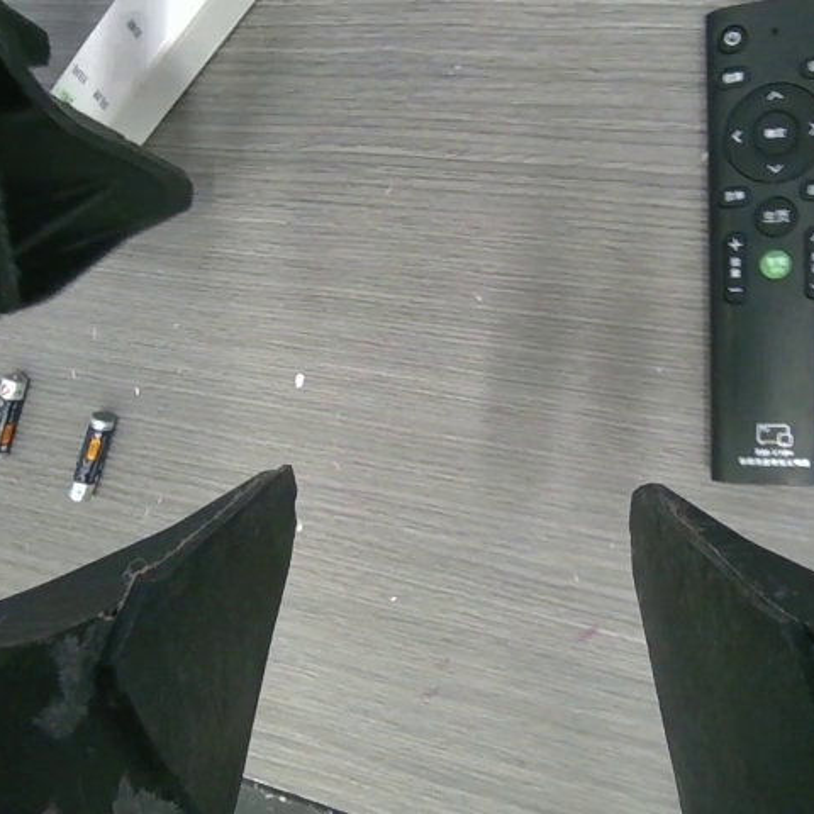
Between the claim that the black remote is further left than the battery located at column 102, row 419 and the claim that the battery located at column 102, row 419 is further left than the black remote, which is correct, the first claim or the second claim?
The second claim
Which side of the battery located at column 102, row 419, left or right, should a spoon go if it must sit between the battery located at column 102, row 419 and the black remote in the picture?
Right
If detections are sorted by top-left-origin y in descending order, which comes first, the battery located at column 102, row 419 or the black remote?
The battery
